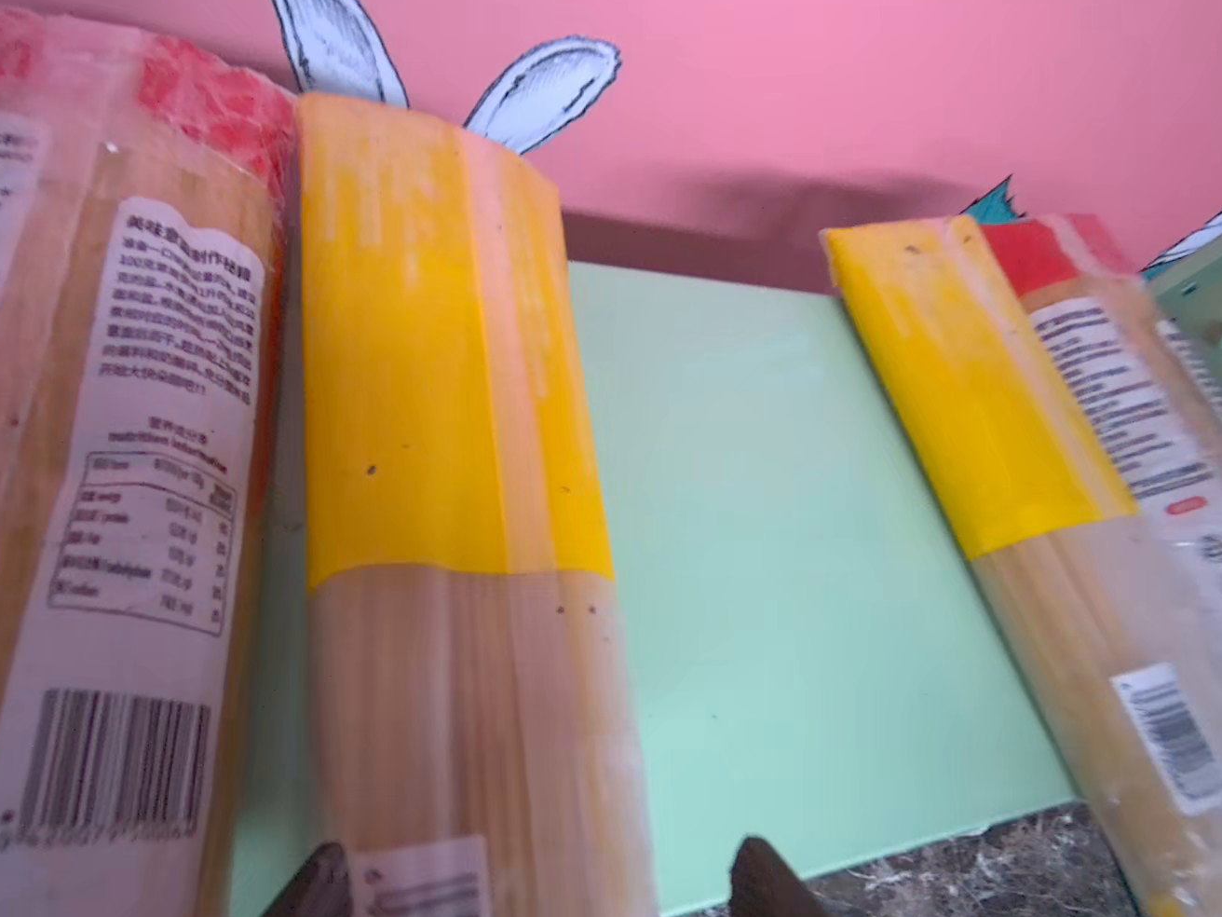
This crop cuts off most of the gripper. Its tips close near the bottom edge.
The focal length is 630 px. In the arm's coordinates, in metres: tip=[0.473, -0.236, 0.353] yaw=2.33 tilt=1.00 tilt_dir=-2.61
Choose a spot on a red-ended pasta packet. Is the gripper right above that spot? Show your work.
Red-ended pasta packet: pixel (48, 459)
Spot straight below the gripper: (492, 878)
Gap right in the image: about -0.084 m
Gap up in the image: about 0.061 m
Image right, in the arm's axes = (cos(yaw), sin(yaw)) = (cos(2.33), sin(2.33)) = (-0.688, 0.725)
Image up, in the arm's axes = (-sin(yaw), cos(yaw)) = (-0.725, -0.688)
Move = gap right * image right + gap up * image up = -0.084 * (-0.688, 0.725) + 0.061 * (-0.725, -0.688) = (0.014, -0.103) m
Goal = tip + move = (0.473, -0.236) + (0.014, -0.103) = (0.487, -0.339) m
Length of the move = sqrt(0.014^2 + (-0.103)^2) = 0.104 m
Lined up (within 0.02 m)? 0.104 >= 0.02, so no
